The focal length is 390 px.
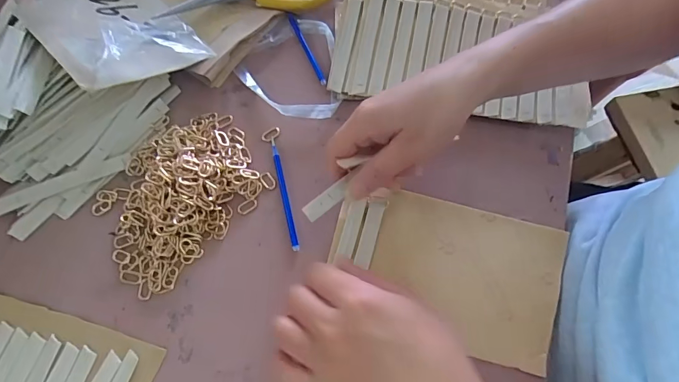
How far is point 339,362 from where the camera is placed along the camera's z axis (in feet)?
0.725

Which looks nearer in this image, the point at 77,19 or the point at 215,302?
the point at 215,302

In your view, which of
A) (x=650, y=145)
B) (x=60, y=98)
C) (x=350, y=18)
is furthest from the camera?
(x=650, y=145)

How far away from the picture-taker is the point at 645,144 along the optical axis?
0.662 m

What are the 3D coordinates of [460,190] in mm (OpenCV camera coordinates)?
(107, 0, 346)

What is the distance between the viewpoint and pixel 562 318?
30.6cm

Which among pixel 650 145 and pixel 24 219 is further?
pixel 650 145

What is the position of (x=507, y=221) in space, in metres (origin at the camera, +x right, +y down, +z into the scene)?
(0.145, 0.026, 0.338)

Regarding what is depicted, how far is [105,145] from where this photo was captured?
13.80 inches

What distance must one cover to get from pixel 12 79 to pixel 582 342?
1.625ft

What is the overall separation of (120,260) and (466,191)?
0.295 metres

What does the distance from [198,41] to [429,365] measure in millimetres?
340

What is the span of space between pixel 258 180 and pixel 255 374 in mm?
156

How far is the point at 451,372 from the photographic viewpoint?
0.213 m

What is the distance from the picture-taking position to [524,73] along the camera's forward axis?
286 mm

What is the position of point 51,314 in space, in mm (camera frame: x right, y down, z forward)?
(-221, 95, 305)

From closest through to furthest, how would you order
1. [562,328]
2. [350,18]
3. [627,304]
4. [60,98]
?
1. [627,304]
2. [562,328]
3. [60,98]
4. [350,18]

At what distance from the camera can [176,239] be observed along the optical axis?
12.70 inches

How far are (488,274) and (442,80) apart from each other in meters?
0.162

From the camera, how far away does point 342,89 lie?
37.7cm

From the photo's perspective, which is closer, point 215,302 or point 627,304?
point 627,304

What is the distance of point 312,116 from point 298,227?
107 millimetres

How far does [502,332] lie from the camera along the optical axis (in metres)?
0.304
